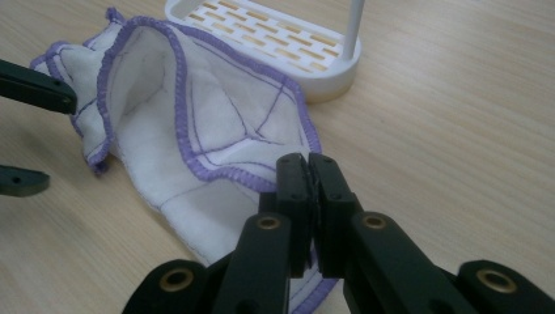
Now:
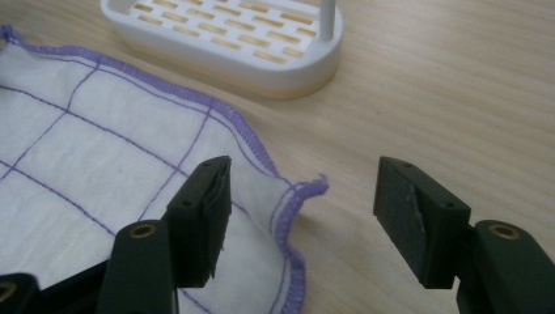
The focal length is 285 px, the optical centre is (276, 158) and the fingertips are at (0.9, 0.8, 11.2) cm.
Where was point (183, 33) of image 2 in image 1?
[230, 40]
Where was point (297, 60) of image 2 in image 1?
[322, 72]
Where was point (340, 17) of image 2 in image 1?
[360, 44]
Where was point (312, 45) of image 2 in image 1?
[334, 62]
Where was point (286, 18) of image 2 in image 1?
[314, 40]
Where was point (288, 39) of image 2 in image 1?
[315, 56]
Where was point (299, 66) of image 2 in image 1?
[323, 76]
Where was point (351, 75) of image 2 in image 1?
[362, 90]
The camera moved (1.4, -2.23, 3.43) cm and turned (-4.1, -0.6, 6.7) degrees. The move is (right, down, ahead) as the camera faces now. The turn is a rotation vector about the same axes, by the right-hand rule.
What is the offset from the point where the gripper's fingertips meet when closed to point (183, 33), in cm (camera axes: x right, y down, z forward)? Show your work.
In image 1: (230, 40)
Lens distortion: small
Without the rotation = (230, 40) rotated by (4.1, 0.6, -6.7) degrees = (217, 22)
Parallax in x = 217 - 183 = 34 px
Pixels from centre = 217 - 276 = -59 px
Depth = (focal length * move right - pixels from centre * move ahead) / parallax = (285 * 1.4 - (-59) * 3.43) / 34 = (399 - (-202.37)) / 34 = 601.37 / 34 = 17.7 cm
Right of the camera = (x - centre x) * depth / focal length = (183 - 276) * 17.7 / 285 = -5.8 cm
Down from the camera = (y - centre y) * depth / focal length = (33 - 158) * 17.7 / 285 = -7.8 cm
Offset = (right, down, depth) - fingertips = (-5.8, -7.8, 17.7) - (0.9, 0.8, 11.2) = (-6.7, -8.6, 6.5) cm
Would the fingertips close on that exact spot? no
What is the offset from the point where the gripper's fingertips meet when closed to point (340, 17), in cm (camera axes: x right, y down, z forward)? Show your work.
In image 1: (360, 44)
Lens distortion: small
Without the rotation = (360, 44) rotated by (4.1, 0.6, -6.7) degrees = (350, 10)
Parallax in x = 350 - 340 = 10 px
Pixels from centre = 350 - 276 = 74 px
Depth = (focal length * move right - pixels from centre * move ahead) / parallax = (285 * 1.4 - 74 * 3.43) / 10 = (399 - 253.82) / 10 = 145.18 / 10 = 14.5 cm
Right of the camera = (x - centre x) * depth / focal length = (340 - 276) * 14.5 / 285 = 3.3 cm
Down from the camera = (y - centre y) * depth / focal length = (17 - 158) * 14.5 / 285 = -7.2 cm
Offset = (right, down, depth) - fingertips = (3.3, -7.2, 14.5) - (0.9, 0.8, 11.2) = (2.4, -8.0, 3.3) cm
Would the fingertips close on that exact spot? no
